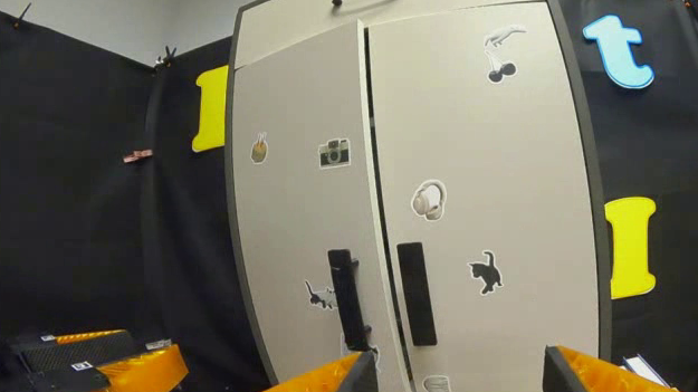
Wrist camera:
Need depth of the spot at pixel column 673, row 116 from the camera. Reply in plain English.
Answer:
The distance from the camera to the spot at pixel column 673, row 116 is 684 mm.
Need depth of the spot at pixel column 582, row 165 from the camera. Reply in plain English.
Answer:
The distance from the camera to the spot at pixel column 582, row 165 is 355 mm.
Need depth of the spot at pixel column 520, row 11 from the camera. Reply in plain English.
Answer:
The distance from the camera to the spot at pixel column 520, row 11 is 388 mm.
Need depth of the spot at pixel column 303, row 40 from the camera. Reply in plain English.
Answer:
The distance from the camera to the spot at pixel column 303, row 40 is 498 mm.
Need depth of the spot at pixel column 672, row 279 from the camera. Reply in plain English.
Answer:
The distance from the camera to the spot at pixel column 672, row 279 is 683 mm.
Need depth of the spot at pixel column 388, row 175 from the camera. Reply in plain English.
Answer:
The distance from the camera to the spot at pixel column 388, row 175 is 442 mm.
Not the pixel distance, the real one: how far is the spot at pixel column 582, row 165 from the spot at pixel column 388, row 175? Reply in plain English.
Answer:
The direct distance between the spot at pixel column 582, row 165 and the spot at pixel column 388, row 175 works out to 241 mm.
